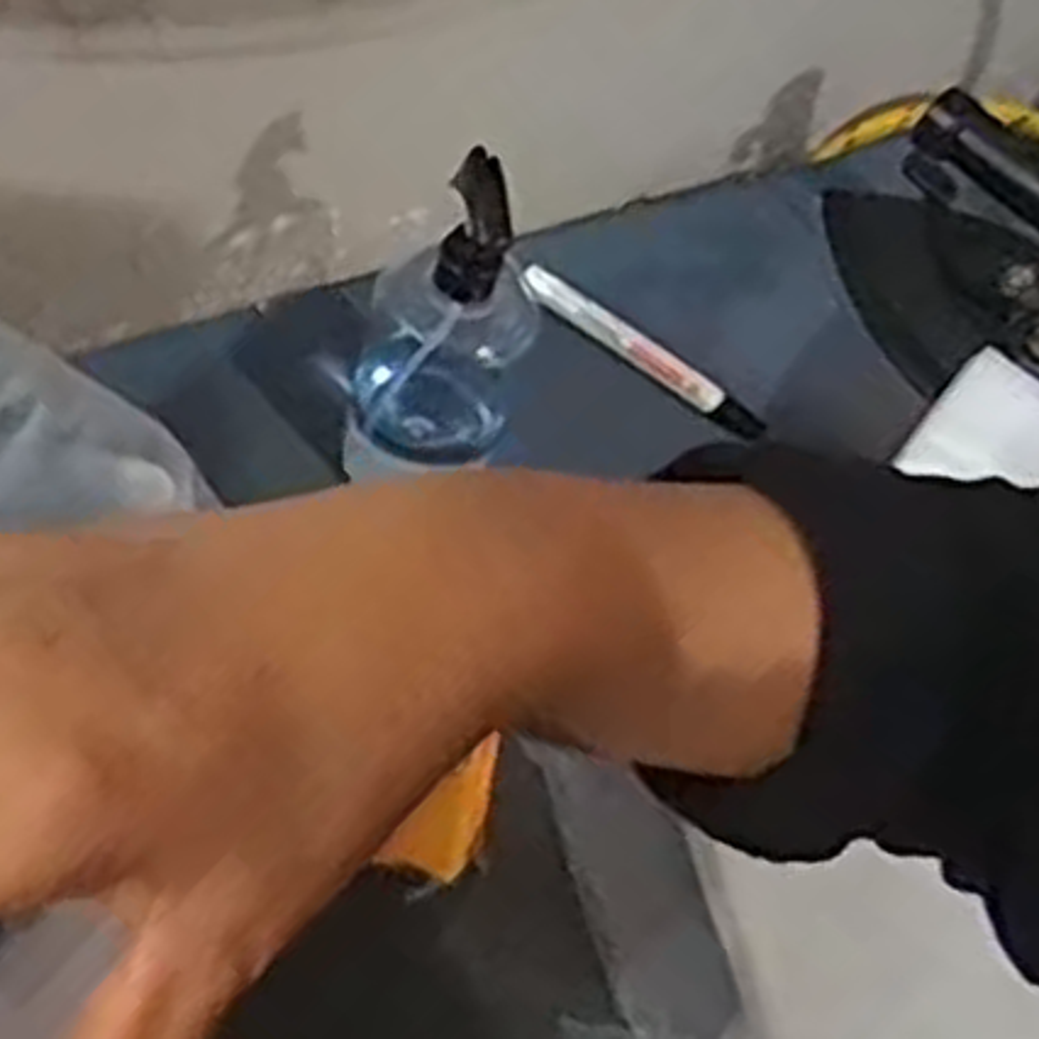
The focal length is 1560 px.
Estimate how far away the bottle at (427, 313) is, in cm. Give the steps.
Edge pixels: (482, 146), (397, 477)
True span: about 15.1 cm
Span in the image = sqrt((482 - 397)^2 + (477 - 146)^2) = 342 px
Depth = focal length * true span / span in the image = 1560 * 15.1 / 342 = 68.9 cm
